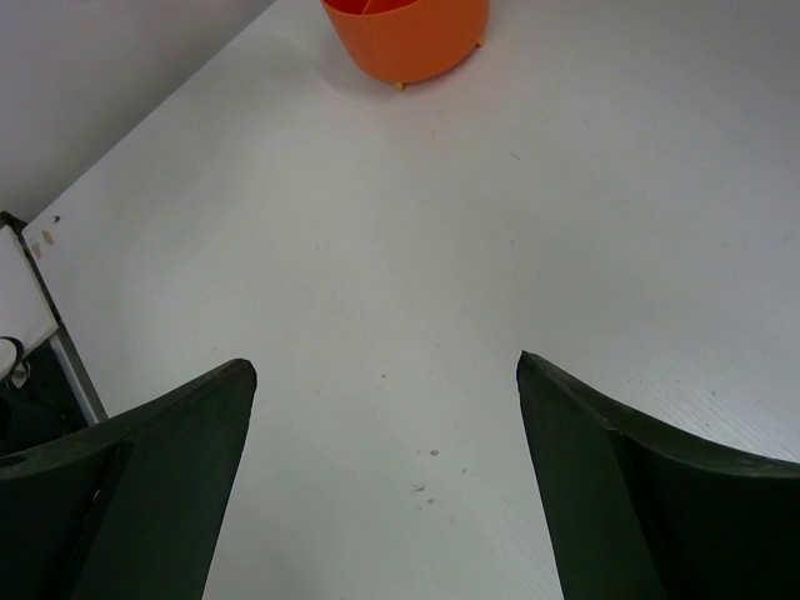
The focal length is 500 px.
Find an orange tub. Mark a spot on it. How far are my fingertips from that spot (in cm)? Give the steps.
Where the fingertips would meet: pixel (385, 367), depth ≈ 14.9 cm
Orange tub: pixel (404, 43), depth ≈ 41.8 cm
Forward = object depth - fingertip depth = 41.8 - 14.9 = 26.9 cm
Right of the fingertips ≈ 0.7 cm
Down from the fingertips ≈ -24.1 cm
Total distance = √(forward² + right² + down²) = √(26.9² + 0.7² + (-24.1)²) = 36.1 cm
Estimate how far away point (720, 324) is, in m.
0.33
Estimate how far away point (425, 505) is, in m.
0.34
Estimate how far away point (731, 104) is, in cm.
37.8
